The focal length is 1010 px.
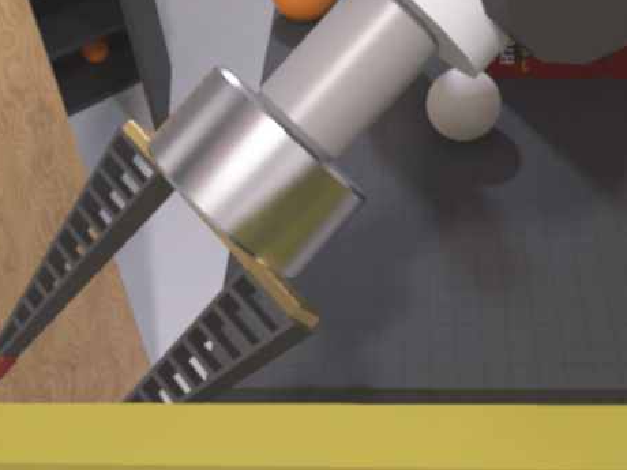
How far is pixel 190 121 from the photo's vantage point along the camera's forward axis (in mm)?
392

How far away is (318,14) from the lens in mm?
926

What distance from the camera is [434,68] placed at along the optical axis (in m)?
0.88

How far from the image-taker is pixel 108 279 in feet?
4.79

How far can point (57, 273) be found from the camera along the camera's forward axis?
44.3cm

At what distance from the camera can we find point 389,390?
2.108 feet

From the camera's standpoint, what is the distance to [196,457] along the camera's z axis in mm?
274

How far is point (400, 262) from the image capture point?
71.5cm

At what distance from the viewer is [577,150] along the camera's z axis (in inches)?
30.74
